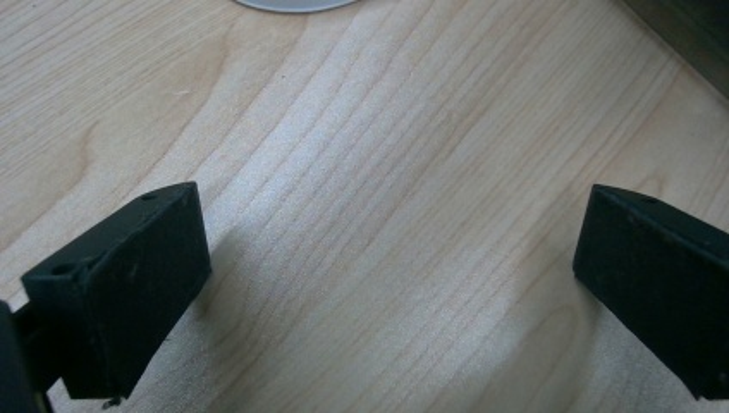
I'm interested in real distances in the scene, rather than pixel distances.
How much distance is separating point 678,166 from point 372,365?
104mm

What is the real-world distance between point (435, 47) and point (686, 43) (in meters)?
0.083

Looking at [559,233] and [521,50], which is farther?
[521,50]

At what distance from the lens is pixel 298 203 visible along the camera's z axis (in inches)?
4.01

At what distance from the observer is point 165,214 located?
7.0cm

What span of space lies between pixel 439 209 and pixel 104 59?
11.6 centimetres

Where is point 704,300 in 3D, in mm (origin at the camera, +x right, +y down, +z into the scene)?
(54, 15, 58)

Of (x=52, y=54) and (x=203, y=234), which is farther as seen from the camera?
(x=52, y=54)

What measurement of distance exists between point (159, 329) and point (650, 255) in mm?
90

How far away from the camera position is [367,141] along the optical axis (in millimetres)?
109

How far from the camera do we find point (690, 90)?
118 millimetres

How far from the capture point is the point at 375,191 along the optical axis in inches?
4.08

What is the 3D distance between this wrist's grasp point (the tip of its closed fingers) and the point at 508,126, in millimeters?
42

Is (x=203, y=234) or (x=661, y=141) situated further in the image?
(x=661, y=141)

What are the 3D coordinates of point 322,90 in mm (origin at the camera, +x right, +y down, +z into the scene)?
(-13, -36, 116)

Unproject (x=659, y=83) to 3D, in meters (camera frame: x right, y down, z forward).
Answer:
(0.095, -0.040, 0.119)

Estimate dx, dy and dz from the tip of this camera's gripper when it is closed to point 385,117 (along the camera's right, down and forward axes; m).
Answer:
(-0.003, -0.029, 0.001)

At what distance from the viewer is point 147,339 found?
0.212 ft

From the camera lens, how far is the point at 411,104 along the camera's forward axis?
114mm

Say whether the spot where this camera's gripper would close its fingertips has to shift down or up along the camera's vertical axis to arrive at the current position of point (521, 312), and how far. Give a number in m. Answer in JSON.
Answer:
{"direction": "down", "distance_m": 0.024}

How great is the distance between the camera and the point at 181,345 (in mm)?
88

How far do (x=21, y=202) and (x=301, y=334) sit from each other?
8.5 centimetres

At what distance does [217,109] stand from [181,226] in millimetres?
51

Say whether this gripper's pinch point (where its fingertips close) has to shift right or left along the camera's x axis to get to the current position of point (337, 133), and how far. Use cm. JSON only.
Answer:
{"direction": "left", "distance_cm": 1.8}

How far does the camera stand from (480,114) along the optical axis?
0.371ft
